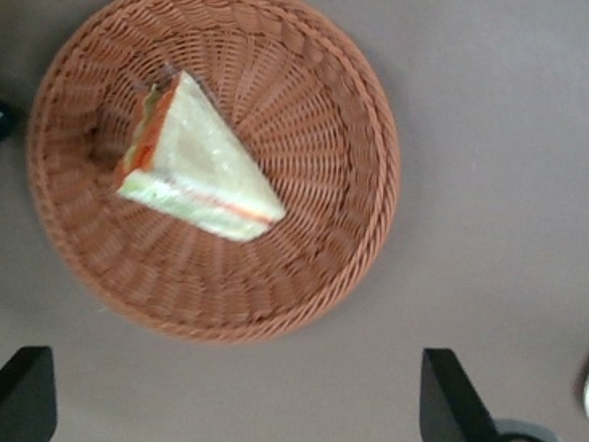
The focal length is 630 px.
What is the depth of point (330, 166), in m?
0.519
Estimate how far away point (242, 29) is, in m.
0.501
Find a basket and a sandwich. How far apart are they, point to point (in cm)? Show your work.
Basket: pixel (317, 293), depth ≈ 50.6 cm
Sandwich: pixel (193, 166), depth ≈ 43.5 cm
Gap in the image plane ≈ 13.7 cm
Depth gap = 50.6 - 43.5 = 7.1 cm
Total distance = √(gap in the image plane² + depth gap²) = √(13.7² + 7.1²) = 15.4 cm
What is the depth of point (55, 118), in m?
0.494
